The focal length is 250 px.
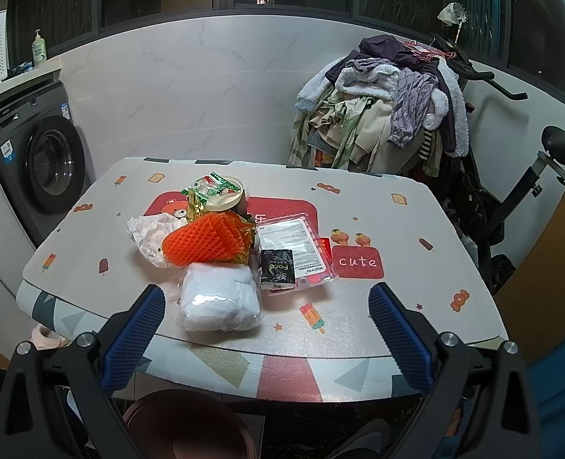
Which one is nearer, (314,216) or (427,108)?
(314,216)

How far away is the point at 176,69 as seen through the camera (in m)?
0.975

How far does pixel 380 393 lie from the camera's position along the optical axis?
0.903 feet

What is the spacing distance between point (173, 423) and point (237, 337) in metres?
0.369

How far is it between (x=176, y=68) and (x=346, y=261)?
3.834ft

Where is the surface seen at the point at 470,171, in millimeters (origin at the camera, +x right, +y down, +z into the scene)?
(898, -259, 938)

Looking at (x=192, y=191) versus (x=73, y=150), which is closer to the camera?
(x=192, y=191)

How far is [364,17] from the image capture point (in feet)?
3.363

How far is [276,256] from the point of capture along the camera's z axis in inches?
14.90

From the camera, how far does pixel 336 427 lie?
0.594m

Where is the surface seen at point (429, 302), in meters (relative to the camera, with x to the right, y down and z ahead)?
(0.257, 0.129, 0.376)

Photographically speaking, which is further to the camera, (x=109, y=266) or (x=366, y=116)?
(x=366, y=116)

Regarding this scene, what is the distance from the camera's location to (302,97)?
3.509ft

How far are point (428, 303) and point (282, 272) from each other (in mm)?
263

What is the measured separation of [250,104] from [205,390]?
49.14 inches

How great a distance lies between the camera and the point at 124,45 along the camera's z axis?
804 mm

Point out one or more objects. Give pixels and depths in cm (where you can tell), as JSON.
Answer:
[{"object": "brown bin", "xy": [189, 443]}, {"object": "white bag", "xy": [220, 303], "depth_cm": 30.7}, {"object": "orange net", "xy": [206, 242]}]

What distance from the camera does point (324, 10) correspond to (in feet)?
3.328
